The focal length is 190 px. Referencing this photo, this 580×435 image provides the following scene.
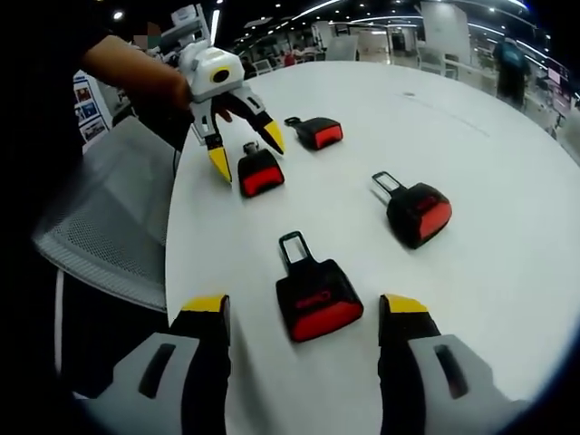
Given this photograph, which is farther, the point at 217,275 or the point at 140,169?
the point at 140,169

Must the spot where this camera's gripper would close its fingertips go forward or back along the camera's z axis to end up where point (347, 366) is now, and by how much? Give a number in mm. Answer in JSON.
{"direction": "back", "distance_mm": 29}

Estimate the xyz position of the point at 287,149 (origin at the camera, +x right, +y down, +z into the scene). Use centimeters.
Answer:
(-1.3, -10.5, 29.8)

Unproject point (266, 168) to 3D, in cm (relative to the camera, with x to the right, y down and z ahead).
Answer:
(-3.3, -5.3, 21.5)

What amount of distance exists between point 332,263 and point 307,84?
0.748 meters

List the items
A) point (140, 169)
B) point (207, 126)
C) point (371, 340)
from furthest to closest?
point (140, 169), point (207, 126), point (371, 340)

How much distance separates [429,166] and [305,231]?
18.1 centimetres

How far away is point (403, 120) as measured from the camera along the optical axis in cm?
29.5

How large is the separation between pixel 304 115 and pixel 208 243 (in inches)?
13.33

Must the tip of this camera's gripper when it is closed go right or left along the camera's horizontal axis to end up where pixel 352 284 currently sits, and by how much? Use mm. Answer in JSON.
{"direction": "right", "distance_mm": 40}

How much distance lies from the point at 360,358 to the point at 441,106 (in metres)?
0.552

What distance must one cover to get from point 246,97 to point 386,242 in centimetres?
25.7

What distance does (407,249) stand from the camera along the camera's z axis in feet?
0.467

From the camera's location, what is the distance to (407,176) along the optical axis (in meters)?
0.198

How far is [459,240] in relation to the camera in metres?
0.129

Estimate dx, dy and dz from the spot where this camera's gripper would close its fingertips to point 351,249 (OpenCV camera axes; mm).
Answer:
(43, -31, 32)

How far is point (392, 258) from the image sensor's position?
14.1 centimetres

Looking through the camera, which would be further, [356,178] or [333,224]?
[356,178]

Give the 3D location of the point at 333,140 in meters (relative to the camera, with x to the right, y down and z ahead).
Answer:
(0.056, -0.107, 0.265)

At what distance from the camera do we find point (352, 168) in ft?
0.749

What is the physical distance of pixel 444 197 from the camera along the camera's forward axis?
131mm

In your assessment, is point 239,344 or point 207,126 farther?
point 207,126

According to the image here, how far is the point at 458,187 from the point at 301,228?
19.4 cm

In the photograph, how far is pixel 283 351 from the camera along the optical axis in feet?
0.373

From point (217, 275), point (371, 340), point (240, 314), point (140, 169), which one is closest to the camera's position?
point (371, 340)

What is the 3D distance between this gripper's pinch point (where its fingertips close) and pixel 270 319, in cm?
3.2

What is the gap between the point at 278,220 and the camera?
0.200 meters
